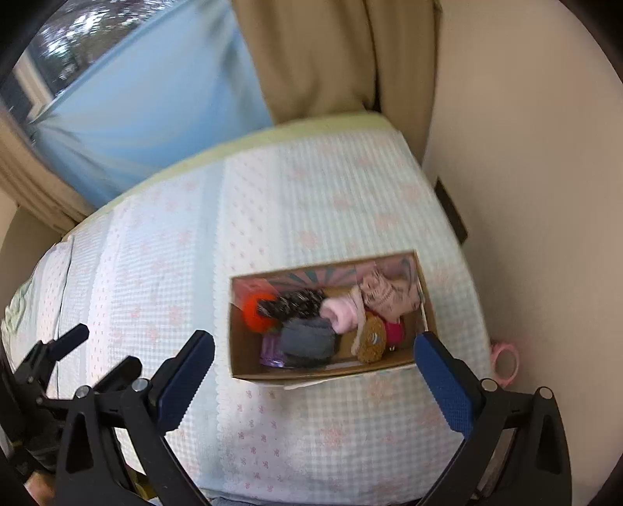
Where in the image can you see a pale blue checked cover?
(156, 253)

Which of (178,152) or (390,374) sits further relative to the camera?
(178,152)

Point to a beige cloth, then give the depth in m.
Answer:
(385, 296), 0.349 m

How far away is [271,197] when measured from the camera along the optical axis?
0.580 m

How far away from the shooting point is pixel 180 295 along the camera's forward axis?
0.520 meters

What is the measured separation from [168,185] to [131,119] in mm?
450

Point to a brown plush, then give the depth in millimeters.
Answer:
(372, 343), 318 millimeters

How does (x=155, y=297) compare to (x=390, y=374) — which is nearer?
(x=390, y=374)

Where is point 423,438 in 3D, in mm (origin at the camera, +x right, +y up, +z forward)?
(194, -303, 300)

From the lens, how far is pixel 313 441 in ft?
1.111

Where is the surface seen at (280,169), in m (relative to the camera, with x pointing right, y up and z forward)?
(-0.086, 0.262, 0.616)

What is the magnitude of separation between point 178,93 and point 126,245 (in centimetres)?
62.5

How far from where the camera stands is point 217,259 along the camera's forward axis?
0.537 m

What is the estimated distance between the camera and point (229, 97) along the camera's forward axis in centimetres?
74.3

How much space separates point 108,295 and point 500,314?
46.28 inches

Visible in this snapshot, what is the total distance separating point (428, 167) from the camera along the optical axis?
0.780m

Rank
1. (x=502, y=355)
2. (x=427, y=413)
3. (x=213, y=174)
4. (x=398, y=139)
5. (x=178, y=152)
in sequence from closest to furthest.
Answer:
(x=427, y=413), (x=502, y=355), (x=398, y=139), (x=213, y=174), (x=178, y=152)

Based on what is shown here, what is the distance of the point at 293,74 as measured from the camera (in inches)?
21.96

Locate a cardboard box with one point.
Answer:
(241,354)

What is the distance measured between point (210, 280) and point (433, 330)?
46.5 cm

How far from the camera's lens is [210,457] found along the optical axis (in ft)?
1.116

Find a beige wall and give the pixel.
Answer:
(537, 155)

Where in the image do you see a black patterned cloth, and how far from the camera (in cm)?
[295, 302], 39.9 cm
